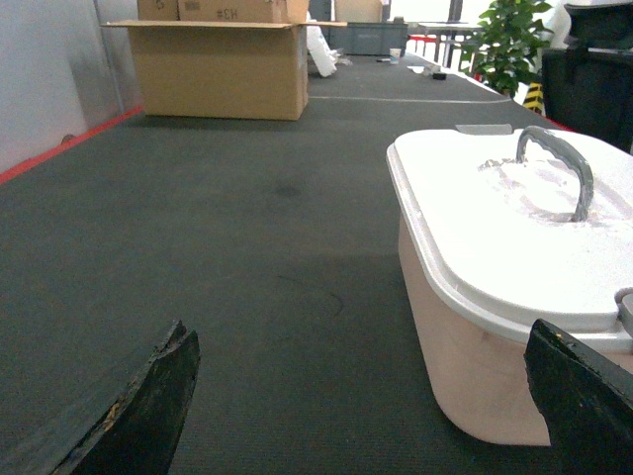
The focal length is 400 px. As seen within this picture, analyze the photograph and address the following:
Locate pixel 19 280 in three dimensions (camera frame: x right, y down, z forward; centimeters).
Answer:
(-37.1, 4.0, 48.3)

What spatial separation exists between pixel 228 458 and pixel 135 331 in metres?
0.182

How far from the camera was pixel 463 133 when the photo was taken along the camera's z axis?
0.466m

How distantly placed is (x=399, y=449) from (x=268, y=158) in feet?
2.275

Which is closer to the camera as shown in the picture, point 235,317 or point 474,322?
point 474,322

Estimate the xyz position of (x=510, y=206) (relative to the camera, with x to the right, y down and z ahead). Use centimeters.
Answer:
(14.5, -3.2, 31.3)

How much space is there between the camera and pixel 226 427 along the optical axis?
0.318 meters

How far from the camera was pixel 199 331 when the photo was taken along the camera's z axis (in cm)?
40.9

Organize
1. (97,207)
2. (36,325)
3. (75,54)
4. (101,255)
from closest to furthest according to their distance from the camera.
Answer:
(36,325) → (101,255) → (97,207) → (75,54)

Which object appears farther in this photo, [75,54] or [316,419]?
[75,54]

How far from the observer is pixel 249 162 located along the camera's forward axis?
0.850 meters

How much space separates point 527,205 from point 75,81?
1121 mm

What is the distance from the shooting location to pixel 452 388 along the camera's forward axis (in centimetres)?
28.6

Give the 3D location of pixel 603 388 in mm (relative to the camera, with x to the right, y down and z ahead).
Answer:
(53, 27, 76)

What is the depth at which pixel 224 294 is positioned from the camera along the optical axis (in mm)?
462

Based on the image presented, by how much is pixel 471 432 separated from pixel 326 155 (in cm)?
69.9

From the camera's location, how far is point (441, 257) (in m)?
0.251

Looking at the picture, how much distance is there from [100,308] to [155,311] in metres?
0.063

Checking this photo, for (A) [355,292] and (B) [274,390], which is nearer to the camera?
(B) [274,390]

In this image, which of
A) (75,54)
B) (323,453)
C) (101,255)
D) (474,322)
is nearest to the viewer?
(474,322)

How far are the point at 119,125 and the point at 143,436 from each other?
1.211m

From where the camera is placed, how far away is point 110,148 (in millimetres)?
927

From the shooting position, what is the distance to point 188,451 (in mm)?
300
